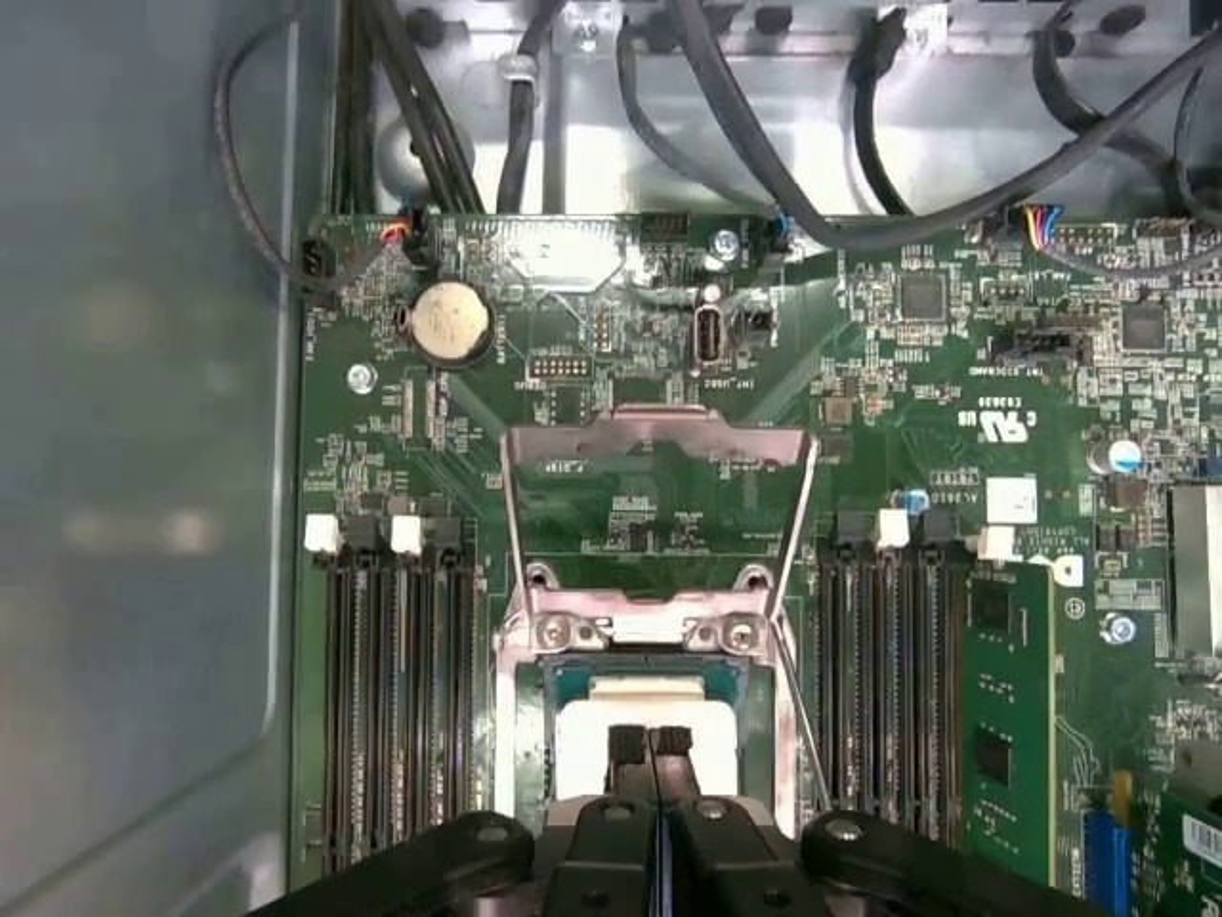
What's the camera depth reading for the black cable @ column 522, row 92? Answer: approx. 8.5 inches
